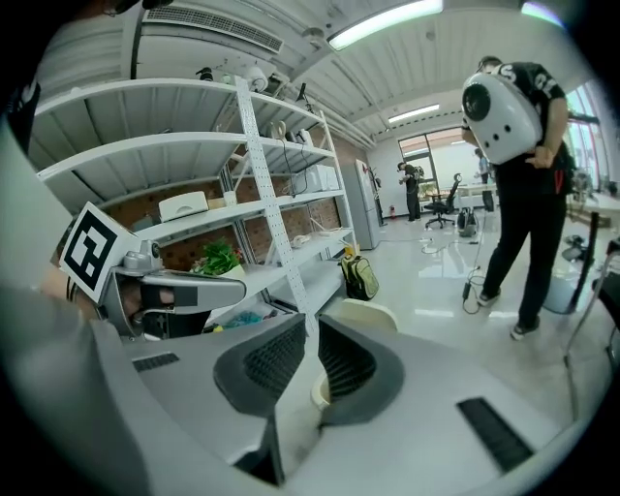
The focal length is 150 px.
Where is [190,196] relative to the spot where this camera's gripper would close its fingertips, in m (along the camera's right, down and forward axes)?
(-0.499, -0.258, 0.390)

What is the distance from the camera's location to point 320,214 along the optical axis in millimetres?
2268

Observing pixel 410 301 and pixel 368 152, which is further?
pixel 368 152

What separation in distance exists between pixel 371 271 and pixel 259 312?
3.585ft

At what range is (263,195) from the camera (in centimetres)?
80.2

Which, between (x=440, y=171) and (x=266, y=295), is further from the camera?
(x=440, y=171)

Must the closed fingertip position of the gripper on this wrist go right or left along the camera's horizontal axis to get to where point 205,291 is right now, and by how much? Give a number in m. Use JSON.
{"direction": "left", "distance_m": 0.093}

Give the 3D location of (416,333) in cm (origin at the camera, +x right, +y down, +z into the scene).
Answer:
(69.0, 58.4, 75.6)

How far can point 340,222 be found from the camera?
2.68m

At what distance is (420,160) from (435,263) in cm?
391.9

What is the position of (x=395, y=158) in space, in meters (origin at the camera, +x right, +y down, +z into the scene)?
(2.609, -2.679, 3.778)

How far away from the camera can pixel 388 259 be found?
190.0 centimetres

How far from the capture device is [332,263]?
1822 mm

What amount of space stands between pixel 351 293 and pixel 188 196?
136.7 cm

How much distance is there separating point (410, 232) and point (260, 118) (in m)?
3.13

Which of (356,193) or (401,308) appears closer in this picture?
(401,308)

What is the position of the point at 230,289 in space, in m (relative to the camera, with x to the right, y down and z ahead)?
(-0.085, 0.046, 0.139)

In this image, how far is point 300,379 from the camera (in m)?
0.69

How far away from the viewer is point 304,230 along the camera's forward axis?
6.512 feet

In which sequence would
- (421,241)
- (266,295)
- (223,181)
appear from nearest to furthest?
(223,181)
(266,295)
(421,241)

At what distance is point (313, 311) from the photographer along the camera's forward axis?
1.06m

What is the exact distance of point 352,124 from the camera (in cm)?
277.2

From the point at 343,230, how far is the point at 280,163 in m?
0.94

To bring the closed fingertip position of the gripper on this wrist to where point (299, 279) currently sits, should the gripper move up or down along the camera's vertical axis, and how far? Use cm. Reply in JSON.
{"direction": "down", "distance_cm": 18.2}

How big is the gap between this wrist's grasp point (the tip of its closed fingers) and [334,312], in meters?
1.26

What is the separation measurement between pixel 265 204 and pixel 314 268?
46.64 inches

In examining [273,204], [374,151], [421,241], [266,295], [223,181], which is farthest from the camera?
[374,151]
